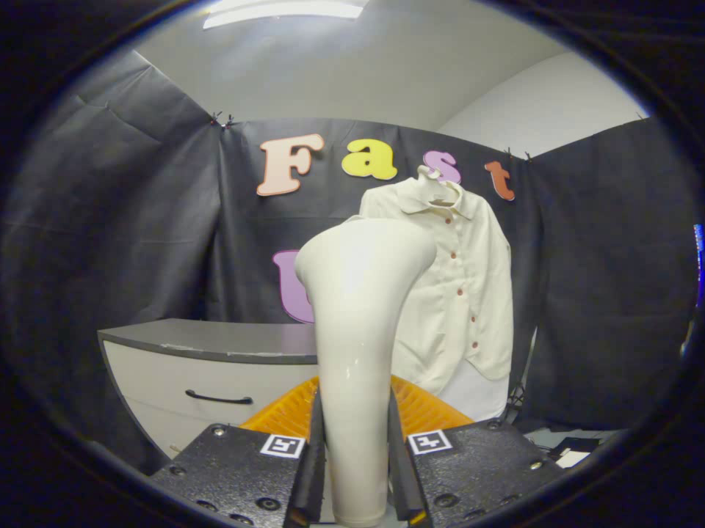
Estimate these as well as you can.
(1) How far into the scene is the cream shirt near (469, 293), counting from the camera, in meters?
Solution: 0.52 meters
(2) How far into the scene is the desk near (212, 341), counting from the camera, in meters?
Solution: 0.35 meters
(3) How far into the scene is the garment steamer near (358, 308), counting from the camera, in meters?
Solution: 0.11 meters
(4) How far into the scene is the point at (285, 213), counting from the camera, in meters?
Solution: 0.83 meters
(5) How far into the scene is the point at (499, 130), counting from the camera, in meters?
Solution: 1.42 meters
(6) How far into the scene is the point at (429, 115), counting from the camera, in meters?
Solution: 2.02 meters
